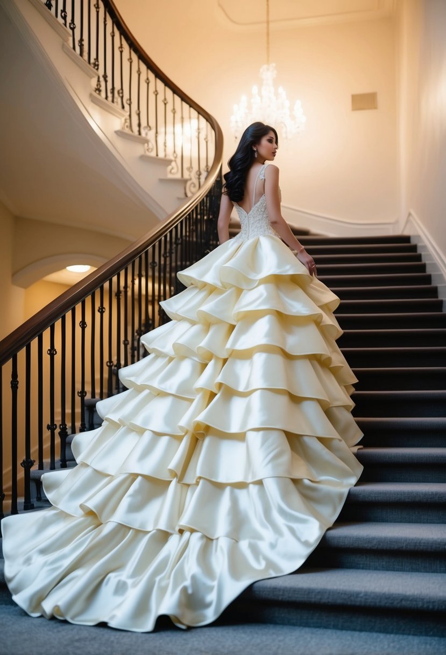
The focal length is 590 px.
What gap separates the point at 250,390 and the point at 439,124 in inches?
143

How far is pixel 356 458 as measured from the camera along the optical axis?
2877 millimetres

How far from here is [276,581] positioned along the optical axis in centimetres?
210

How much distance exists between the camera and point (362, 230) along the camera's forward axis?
345 inches

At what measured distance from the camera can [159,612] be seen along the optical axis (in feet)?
6.57

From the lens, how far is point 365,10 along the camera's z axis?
8867mm

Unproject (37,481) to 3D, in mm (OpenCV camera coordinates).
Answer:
(-972, 810, 3105)

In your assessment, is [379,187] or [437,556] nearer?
[437,556]

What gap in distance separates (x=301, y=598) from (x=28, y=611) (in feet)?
3.27

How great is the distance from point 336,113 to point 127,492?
26.0 feet

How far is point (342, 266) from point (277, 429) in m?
3.62

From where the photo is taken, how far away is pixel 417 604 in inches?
78.1

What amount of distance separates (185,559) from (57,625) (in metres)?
0.49

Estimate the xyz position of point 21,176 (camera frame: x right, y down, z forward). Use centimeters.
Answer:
(-211, -158, 620)

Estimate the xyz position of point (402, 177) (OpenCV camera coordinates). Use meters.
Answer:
(2.43, -2.03, 7.99)

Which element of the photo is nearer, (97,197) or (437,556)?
(437,556)

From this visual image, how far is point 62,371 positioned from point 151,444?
1.03 meters

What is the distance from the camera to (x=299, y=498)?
7.53 ft

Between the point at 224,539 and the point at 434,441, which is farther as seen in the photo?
the point at 434,441

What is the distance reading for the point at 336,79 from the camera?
8969 millimetres

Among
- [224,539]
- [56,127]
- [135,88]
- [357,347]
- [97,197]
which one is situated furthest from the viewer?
[135,88]

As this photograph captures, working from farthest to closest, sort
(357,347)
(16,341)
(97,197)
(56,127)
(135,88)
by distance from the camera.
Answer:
1. (135,88)
2. (97,197)
3. (56,127)
4. (357,347)
5. (16,341)

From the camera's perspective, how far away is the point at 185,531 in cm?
224
